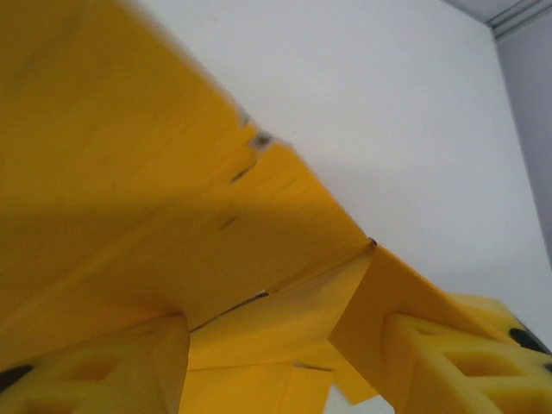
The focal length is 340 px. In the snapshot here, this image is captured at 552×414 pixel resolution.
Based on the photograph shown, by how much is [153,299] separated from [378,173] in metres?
0.307

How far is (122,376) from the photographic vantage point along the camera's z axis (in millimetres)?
61

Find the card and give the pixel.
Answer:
(173,216)

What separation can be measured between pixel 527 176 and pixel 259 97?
53.6 cm

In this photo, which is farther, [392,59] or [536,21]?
[536,21]

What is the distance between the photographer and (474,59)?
0.555 metres

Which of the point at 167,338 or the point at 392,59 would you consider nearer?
the point at 167,338

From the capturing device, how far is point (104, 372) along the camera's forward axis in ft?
0.236

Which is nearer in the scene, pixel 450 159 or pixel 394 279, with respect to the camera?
pixel 394 279

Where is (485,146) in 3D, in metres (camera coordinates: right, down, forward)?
(0.321, -0.092, 0.509)

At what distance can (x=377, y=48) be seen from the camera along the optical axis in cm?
40.1

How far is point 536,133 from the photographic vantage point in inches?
23.05

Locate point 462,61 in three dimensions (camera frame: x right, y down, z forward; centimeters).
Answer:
(29.8, -22.9, 52.7)

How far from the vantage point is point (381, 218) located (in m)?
0.342

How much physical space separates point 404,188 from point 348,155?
0.086m

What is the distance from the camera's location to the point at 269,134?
0.930 feet

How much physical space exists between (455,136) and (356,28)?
205mm

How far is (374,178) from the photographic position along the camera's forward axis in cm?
34.8
